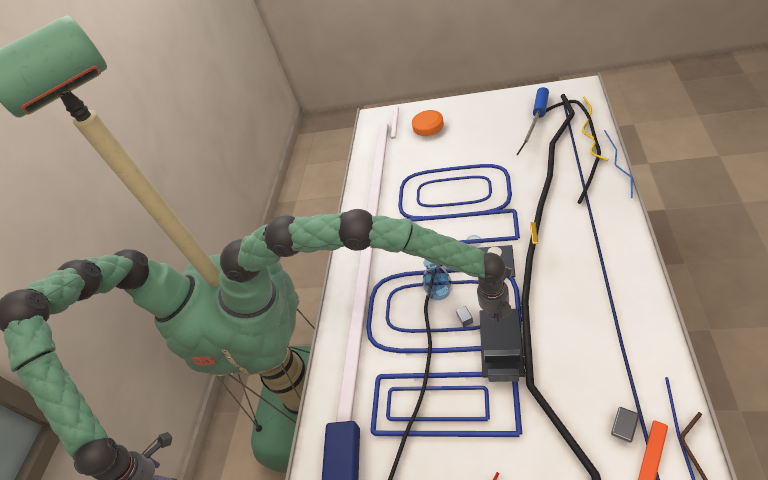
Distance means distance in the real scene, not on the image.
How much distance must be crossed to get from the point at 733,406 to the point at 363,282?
4.919 ft

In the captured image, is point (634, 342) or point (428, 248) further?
point (634, 342)

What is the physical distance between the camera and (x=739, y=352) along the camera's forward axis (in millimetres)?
2053

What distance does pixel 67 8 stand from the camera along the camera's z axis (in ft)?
5.875

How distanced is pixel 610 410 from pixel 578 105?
4.283 feet

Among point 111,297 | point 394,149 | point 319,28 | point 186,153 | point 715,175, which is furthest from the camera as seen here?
point 319,28

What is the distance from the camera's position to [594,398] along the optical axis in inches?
53.09

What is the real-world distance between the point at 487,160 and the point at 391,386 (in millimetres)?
1003

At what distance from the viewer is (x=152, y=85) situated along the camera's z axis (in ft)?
7.246

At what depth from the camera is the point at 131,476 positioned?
43.44 inches

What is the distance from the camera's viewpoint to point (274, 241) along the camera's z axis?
1.227 meters

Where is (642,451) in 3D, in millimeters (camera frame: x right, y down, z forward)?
(635, 520, 1242)

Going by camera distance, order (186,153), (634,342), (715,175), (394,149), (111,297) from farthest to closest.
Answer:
(715,175) > (186,153) > (394,149) > (111,297) > (634,342)

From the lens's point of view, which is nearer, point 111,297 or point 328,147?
point 111,297

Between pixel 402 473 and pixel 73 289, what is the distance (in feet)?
3.086

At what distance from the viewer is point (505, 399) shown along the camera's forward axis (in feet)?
4.595

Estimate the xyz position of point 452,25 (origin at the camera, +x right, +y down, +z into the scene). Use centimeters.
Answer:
(44.3, -138.9, 327.3)

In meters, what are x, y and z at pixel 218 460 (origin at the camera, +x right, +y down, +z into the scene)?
(-0.741, 0.987, 2.263)

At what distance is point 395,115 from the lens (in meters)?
2.341

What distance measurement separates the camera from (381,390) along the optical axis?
150.1 centimetres

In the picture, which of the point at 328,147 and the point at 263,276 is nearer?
the point at 263,276

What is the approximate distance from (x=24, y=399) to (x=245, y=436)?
1.028 meters

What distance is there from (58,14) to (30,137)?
0.478 metres
